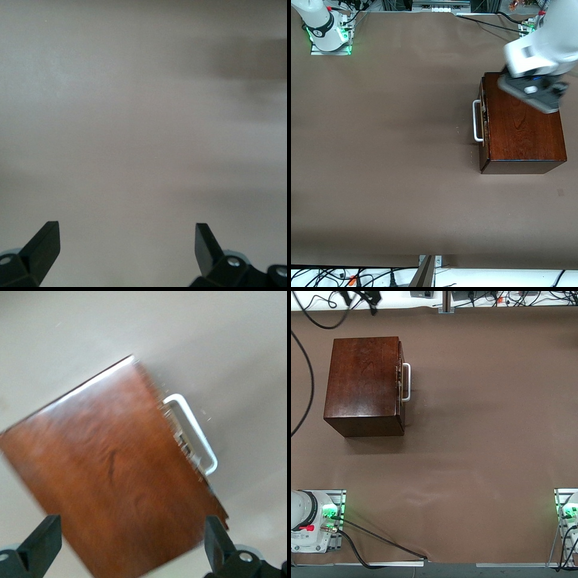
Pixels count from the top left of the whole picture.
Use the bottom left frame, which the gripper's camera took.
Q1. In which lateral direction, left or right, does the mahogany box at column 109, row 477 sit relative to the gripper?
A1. left

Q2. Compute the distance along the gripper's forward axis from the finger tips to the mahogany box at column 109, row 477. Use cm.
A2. 23.2

